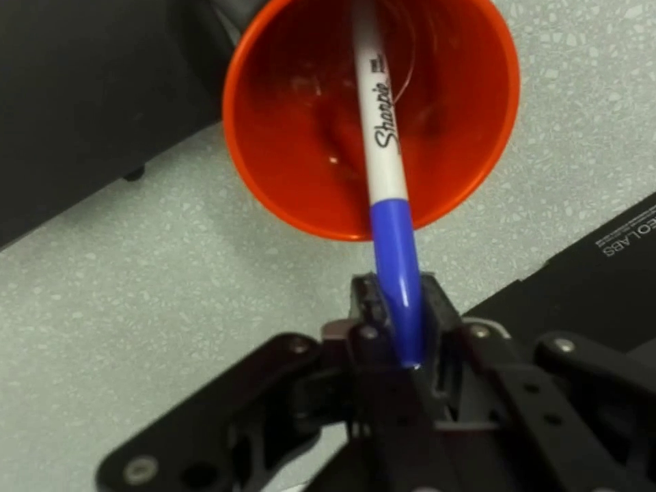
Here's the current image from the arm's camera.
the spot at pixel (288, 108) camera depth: 0.201 meters
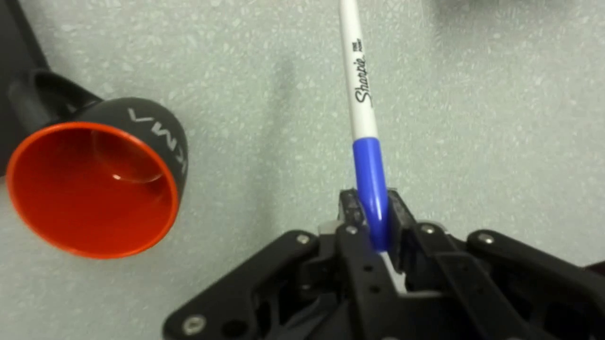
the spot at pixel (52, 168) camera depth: 0.193 meters
